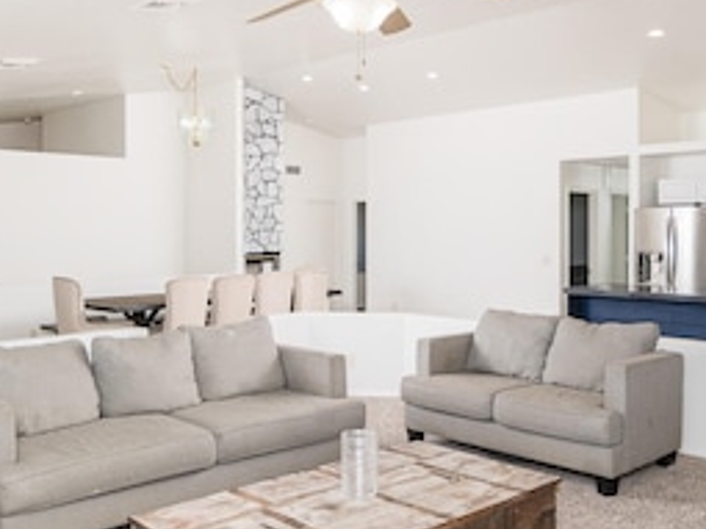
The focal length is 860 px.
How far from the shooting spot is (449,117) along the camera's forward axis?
1006 cm

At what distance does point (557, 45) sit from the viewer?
7644 mm

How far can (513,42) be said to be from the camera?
7680mm

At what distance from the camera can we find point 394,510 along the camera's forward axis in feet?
9.23

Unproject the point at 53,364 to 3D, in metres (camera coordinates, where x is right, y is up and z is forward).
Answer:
(-1.42, -0.48, 3.99)

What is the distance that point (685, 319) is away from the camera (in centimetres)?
725

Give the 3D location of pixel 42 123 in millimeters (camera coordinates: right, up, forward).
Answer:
(-3710, 1660, 10295)

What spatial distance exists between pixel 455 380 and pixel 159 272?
16.0ft

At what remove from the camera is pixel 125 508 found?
3527mm

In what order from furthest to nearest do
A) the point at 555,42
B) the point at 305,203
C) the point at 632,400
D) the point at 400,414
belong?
the point at 305,203, the point at 555,42, the point at 400,414, the point at 632,400

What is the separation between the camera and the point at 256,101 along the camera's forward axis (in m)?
9.03

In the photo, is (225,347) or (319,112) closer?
(225,347)

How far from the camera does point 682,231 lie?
26.5ft

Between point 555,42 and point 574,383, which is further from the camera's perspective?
point 555,42

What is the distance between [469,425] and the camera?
4.90 metres

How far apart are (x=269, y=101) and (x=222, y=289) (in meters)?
3.31

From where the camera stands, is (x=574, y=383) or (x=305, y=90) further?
(x=305, y=90)

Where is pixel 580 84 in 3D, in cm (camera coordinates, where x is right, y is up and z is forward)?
(217, 170, 860)

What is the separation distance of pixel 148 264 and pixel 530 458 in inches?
216

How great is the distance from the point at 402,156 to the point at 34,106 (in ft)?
13.8

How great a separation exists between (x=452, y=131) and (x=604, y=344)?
5.52 metres

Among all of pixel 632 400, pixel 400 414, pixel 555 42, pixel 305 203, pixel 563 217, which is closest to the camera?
pixel 632 400

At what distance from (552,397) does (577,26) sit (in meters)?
3.71
